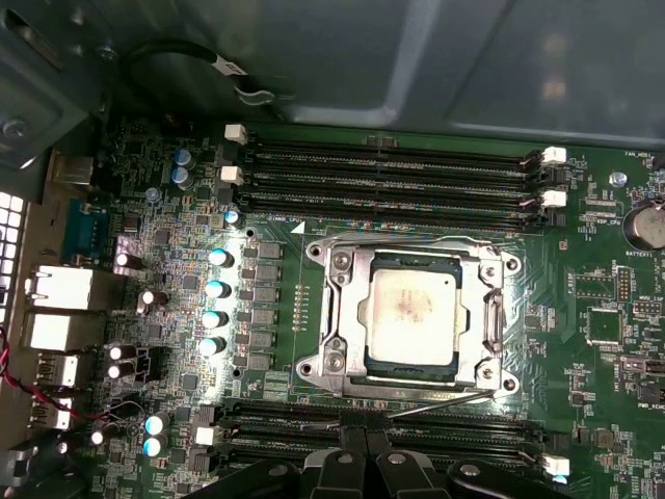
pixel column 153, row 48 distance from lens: 14.9cm
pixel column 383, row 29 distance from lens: 14.0cm
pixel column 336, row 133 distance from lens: 20.5cm
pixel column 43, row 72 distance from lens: 13.2cm
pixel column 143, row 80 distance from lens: 17.2cm
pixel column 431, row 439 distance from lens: 18.3cm
